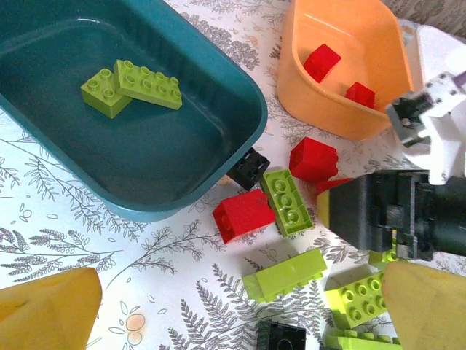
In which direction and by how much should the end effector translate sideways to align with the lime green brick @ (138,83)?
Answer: left: 3.6 in
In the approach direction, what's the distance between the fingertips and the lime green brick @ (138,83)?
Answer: approximately 7.8 in
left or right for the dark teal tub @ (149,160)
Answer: left
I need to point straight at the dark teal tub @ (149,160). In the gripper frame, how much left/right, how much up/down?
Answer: left: 3.2 in, down: 1.1 in
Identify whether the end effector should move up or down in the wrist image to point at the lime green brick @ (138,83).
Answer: up
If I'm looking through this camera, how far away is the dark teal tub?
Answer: approximately 10.1 in
